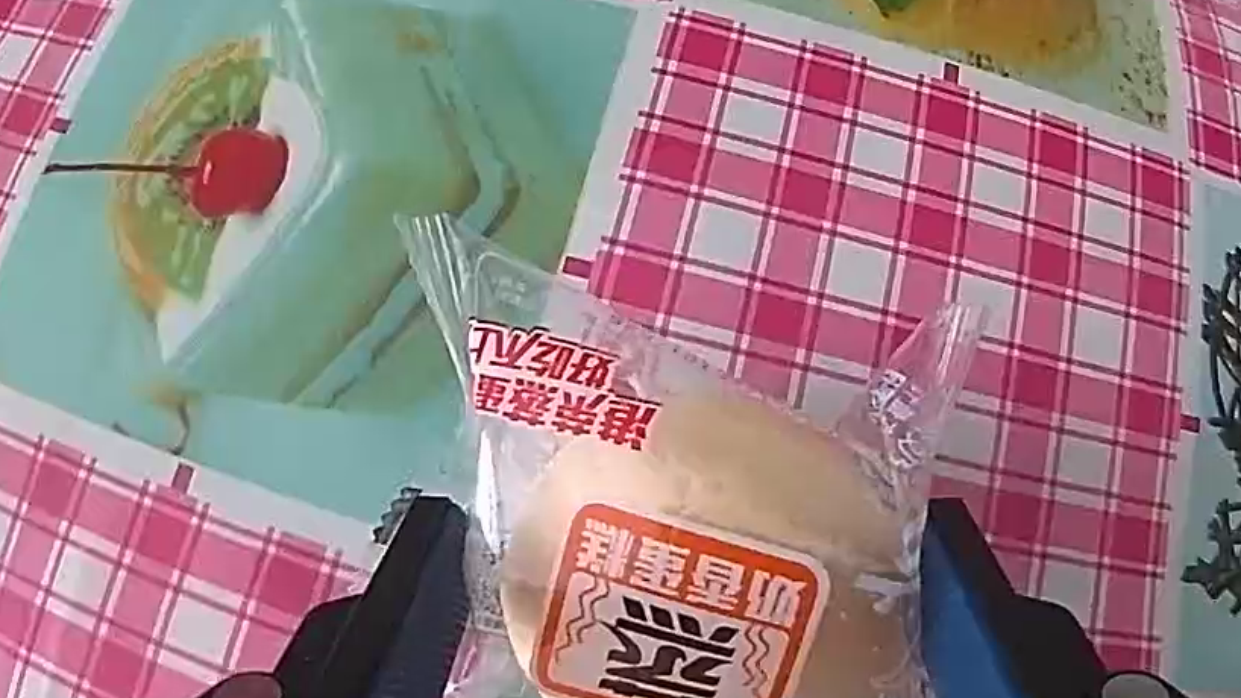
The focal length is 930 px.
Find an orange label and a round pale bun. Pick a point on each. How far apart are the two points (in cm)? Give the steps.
Orange label: at (671, 624), depth ≈ 10.3 cm
Round pale bun: at (739, 466), depth ≈ 10.7 cm
Offset across the image ≈ 2.0 cm
Depth offset = 10.7 − 10.3 = 0.4 cm
Total distance = √(offset across the image² + depth offset²) = √(2.0² + 0.4²) = 2.0 cm
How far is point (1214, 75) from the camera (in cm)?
20.7
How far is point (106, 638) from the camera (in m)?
0.13
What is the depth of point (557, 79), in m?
0.18
